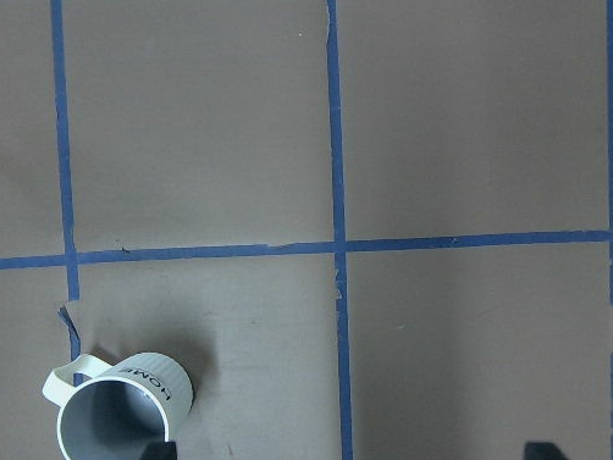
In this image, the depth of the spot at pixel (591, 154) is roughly 50cm.
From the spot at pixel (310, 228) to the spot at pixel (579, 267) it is 24cm.
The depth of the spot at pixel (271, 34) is 50cm.
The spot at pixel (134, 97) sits 51cm from the camera.
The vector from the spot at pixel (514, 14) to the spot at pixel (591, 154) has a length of 14cm.
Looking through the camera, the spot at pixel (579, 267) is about 50cm away.
